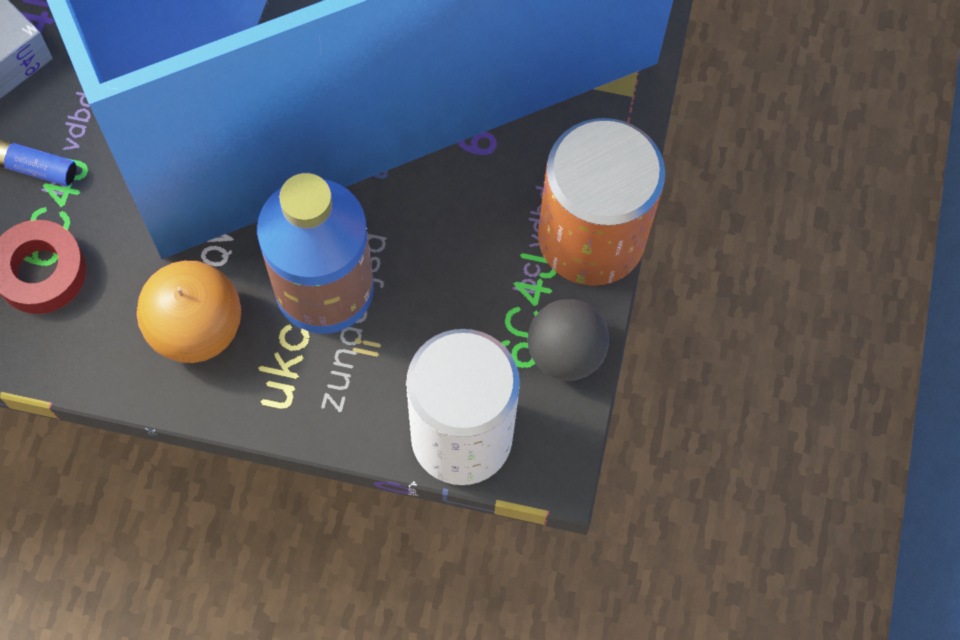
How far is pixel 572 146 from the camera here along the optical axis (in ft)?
3.101

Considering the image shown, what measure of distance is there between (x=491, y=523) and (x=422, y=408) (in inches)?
30.59

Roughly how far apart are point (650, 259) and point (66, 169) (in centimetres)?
85.4

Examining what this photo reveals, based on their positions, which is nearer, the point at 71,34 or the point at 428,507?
the point at 71,34

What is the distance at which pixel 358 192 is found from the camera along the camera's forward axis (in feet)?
3.453

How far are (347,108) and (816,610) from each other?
2.951 feet

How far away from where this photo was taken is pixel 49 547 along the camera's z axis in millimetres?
1611

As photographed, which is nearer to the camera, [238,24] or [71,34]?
[71,34]

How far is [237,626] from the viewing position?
158.5 centimetres

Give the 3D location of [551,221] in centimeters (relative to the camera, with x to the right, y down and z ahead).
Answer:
(4.6, -6.3, 97.2)

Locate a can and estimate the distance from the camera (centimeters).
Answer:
(462,405), 87.2 centimeters

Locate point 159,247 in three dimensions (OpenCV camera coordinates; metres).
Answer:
(-0.216, -0.049, 1.015)

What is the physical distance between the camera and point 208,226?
3.341 ft

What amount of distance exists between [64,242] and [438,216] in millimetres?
254

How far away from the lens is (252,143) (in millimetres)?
943

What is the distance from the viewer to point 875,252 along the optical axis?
5.735 feet

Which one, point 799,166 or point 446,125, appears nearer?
point 446,125

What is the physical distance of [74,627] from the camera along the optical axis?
1.582 meters
